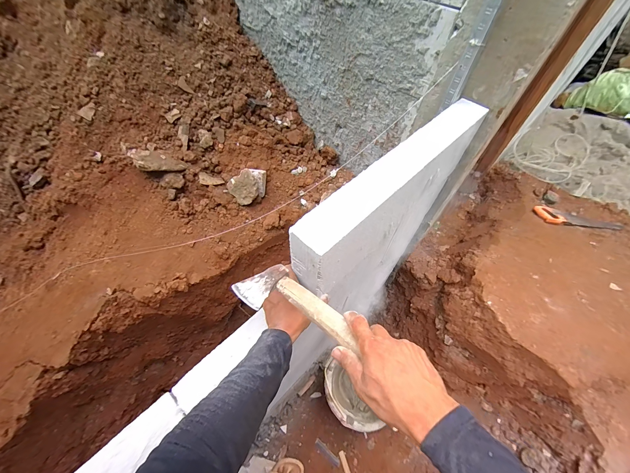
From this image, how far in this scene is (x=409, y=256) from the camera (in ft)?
4.060

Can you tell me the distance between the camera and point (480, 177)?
1.787 meters

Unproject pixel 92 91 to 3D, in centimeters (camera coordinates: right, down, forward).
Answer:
(-72.1, -46.8, 86.9)

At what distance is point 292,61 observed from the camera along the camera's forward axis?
1013 millimetres

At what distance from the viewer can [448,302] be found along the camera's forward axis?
110.1 cm

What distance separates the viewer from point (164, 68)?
949mm

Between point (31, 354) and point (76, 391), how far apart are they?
166 millimetres

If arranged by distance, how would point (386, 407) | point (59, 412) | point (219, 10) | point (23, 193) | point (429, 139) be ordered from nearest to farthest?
point (386, 407) < point (429, 139) < point (59, 412) < point (23, 193) < point (219, 10)

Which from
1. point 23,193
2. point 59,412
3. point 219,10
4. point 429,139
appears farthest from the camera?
point 219,10

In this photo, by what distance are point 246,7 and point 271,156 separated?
577 millimetres

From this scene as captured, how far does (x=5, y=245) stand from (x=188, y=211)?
0.657 m

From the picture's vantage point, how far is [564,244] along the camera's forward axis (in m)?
1.295

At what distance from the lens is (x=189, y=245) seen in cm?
82.2

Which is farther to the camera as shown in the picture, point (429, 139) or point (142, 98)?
point (142, 98)

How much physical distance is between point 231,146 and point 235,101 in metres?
0.176

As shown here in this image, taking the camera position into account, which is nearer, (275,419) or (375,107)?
(375,107)

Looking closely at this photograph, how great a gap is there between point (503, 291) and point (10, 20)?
89.92 inches

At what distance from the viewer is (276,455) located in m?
1.114

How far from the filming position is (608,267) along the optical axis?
46.65 inches

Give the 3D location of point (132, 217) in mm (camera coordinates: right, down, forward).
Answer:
(-567, -60, 836)

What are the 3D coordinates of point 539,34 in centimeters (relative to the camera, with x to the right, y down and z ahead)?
(44.6, -40.1, 53.4)

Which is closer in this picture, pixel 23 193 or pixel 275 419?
pixel 23 193

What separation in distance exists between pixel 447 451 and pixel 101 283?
889mm
